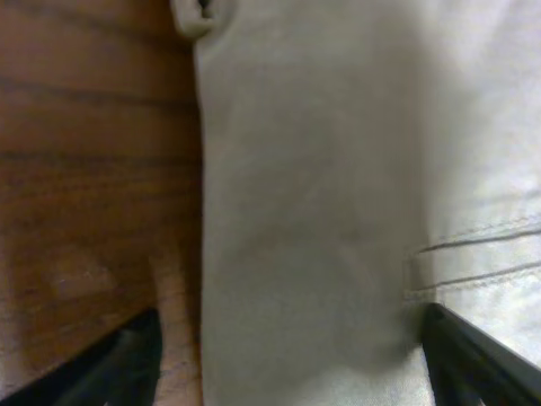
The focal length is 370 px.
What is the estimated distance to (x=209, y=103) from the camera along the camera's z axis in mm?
89

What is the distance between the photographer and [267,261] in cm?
9.4

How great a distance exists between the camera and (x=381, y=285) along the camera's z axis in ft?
0.324

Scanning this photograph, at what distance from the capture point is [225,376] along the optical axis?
0.329 feet

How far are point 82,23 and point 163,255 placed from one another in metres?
0.061

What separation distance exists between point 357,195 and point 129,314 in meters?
0.069

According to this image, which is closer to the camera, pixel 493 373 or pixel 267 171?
pixel 493 373

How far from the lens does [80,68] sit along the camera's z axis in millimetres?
90

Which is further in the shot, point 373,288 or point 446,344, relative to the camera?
point 373,288

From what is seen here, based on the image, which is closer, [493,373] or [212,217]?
[493,373]

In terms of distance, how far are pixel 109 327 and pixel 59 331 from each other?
1.1 centimetres

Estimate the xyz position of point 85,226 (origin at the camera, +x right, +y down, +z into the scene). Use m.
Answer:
(-0.046, 0.006, 0.093)

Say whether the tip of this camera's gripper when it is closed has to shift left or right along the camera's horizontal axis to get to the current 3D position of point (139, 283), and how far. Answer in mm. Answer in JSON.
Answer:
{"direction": "left", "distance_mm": 40}

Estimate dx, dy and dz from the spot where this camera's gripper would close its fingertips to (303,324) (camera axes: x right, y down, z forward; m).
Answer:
(0.004, -0.003, 0.001)

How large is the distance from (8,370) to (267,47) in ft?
0.319

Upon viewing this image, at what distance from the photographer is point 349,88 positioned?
0.091 metres

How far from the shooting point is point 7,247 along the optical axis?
3.40 inches

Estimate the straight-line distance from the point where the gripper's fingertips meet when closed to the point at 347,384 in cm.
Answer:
2.2

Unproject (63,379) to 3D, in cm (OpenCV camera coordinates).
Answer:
(-3.5, 3.0, 6.4)

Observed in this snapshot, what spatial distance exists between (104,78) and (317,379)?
95 millimetres

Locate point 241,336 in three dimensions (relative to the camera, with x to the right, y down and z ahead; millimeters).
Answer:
(-7, 35, 97)

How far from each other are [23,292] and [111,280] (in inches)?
0.74

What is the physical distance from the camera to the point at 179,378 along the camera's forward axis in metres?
0.111

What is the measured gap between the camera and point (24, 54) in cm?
8.4
